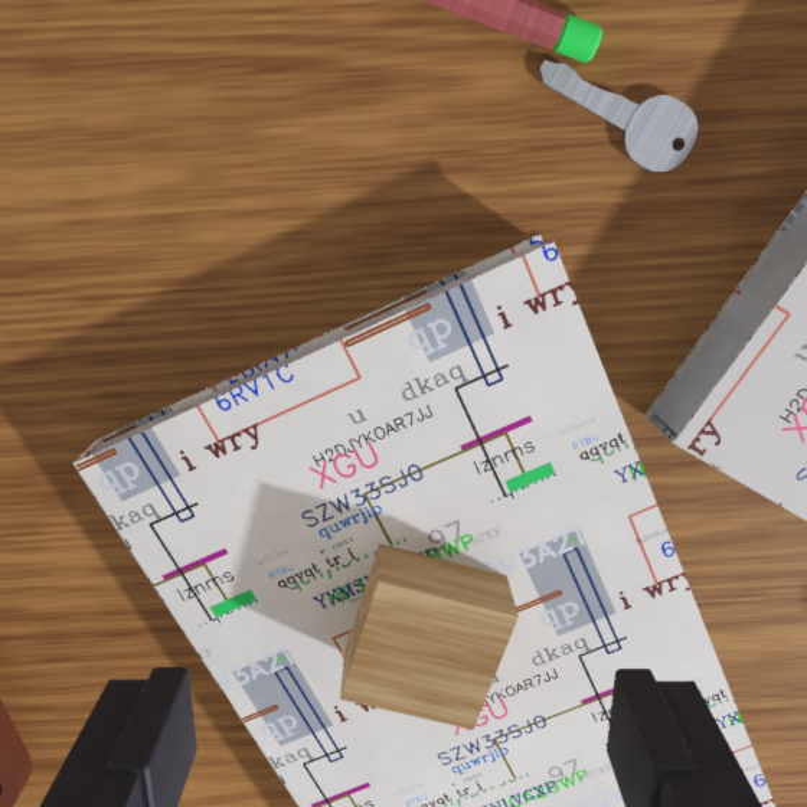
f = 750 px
Reaching the key means the fingers travel 7 cm to the right, 11 cm up and 13 cm forward.
Reaching the spot at 610,286 means the fingers travel 7 cm to the right, 6 cm up and 13 cm forward.
Reaching the spot at 585,306 means the fingers travel 6 cm to the right, 5 cm up and 13 cm forward.
